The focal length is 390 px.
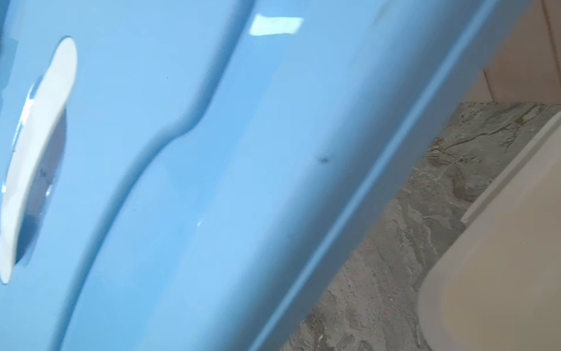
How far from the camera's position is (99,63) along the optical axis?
132 millimetres

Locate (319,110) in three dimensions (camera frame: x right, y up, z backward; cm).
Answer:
(0.6, 1.0, -6.9)

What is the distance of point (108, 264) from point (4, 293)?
10.5cm

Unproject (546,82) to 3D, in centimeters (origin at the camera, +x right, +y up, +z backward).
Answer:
(29.1, 9.6, -46.4)

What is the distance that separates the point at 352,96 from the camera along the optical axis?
6.6cm

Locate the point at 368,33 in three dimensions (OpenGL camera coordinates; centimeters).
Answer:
(1.3, 2.1, -6.3)

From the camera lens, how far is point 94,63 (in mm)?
134

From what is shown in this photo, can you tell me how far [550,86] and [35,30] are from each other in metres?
0.50

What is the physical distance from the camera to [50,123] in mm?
158

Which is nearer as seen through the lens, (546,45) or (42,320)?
(42,320)

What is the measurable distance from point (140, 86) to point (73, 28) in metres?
0.06

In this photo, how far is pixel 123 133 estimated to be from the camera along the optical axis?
0.12 metres

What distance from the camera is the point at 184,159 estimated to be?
100 mm

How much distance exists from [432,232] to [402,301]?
3.28 inches

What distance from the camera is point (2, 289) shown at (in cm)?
18.5

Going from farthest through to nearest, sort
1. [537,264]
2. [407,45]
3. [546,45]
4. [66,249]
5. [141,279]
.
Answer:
[546,45], [537,264], [66,249], [141,279], [407,45]

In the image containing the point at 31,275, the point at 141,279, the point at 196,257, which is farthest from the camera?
the point at 31,275

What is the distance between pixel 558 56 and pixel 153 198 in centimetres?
47.4

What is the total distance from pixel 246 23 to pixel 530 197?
0.667 ft

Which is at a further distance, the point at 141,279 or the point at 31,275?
the point at 31,275

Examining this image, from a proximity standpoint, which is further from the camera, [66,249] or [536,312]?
[536,312]

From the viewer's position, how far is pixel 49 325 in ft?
0.48

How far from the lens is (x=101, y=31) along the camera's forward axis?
5.21 inches
